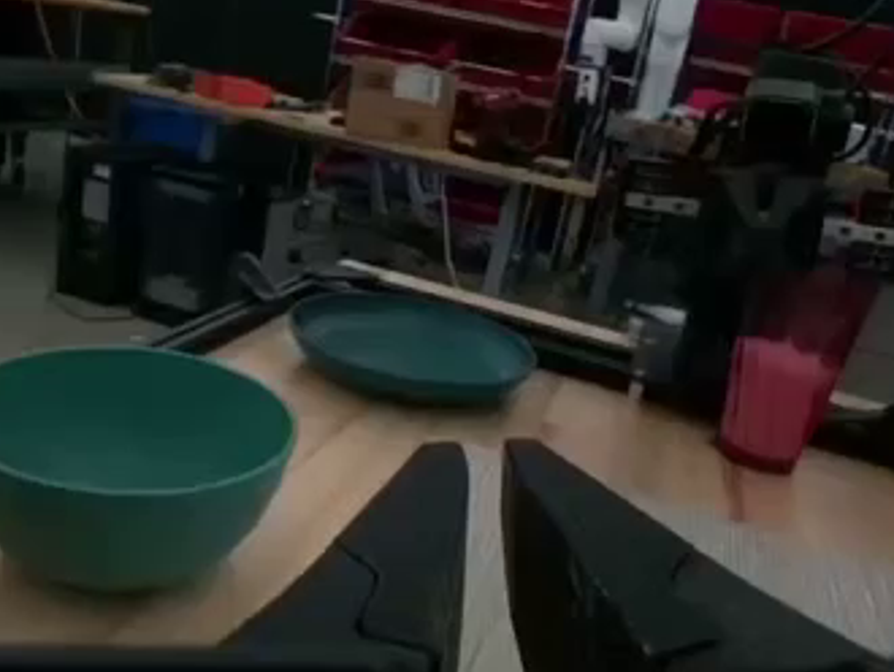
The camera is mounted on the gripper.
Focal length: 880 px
Fingertips to the bowl seen at (120, 443): how far?
A: 36.8 cm
B: 65.4 cm
A
